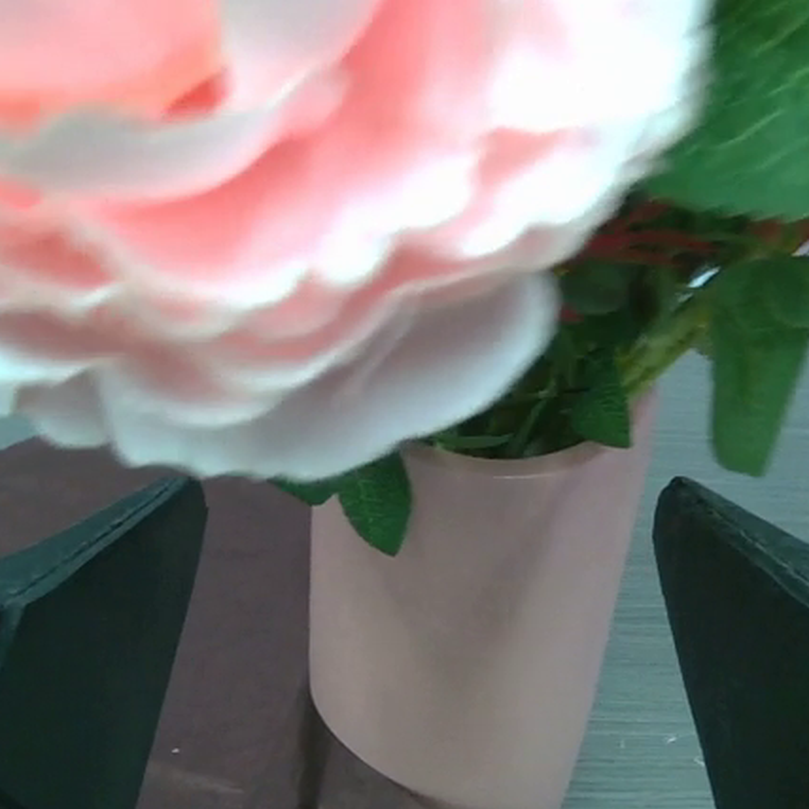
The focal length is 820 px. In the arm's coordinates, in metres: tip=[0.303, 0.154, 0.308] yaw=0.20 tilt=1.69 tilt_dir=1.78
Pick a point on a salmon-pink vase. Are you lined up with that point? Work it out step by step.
Salmon-pink vase: at (456, 626)
Going straight down, the gripper lands: below the image
Error right in the image ≈ 0.010 m
Error up in the image ≈ 0.018 m
Image right, in the arm's axes = (cos(yaw), sin(yaw)) = (cos(0.20), sin(0.20)) = (0.980, 0.199)
Image up, in the arm's axes = (-sin(yaw), cos(yaw)) = (-0.199, 0.980)
Move = error right × image right + error up × image up = 0.010 × (0.980, 0.199) + 0.018 × (-0.199, 0.980) = (0.006, 0.020) m
Target = tip + move = (0.303, 0.154) + (0.006, 0.020) = (0.309, 0.174) m
Length of the move = √(0.006² + 0.020²) = 0.021 m
Lined up (within 0.02 m)? 0.021 ≥ 0.02, so no
